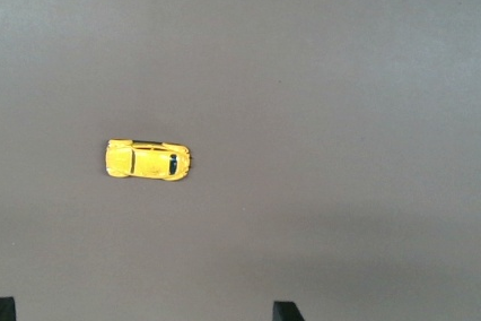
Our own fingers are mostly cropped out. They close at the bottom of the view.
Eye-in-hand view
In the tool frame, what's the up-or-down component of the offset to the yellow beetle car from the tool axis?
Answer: up 4 mm
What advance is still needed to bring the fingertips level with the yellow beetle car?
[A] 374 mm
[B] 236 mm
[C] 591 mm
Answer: A
